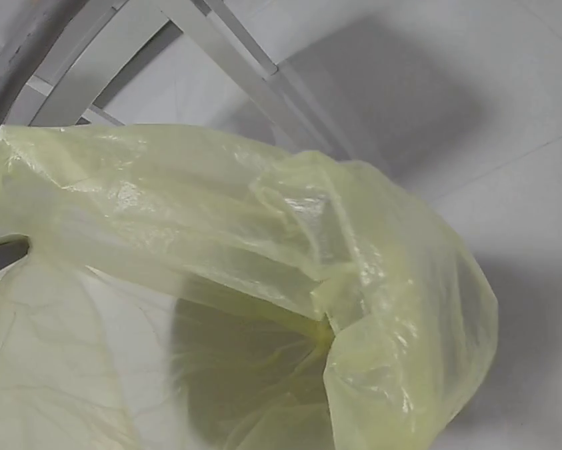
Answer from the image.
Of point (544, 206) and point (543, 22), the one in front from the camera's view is point (544, 206).
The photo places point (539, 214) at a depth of 369mm.
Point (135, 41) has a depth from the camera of 310mm.
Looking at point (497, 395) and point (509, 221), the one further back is point (509, 221).
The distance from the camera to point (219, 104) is 853mm.
